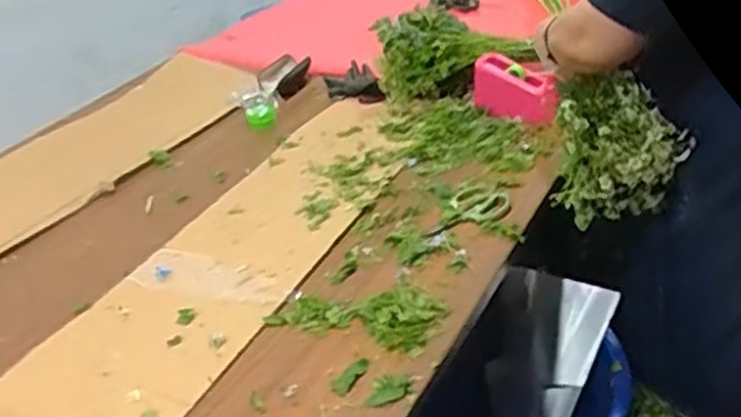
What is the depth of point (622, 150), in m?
1.112
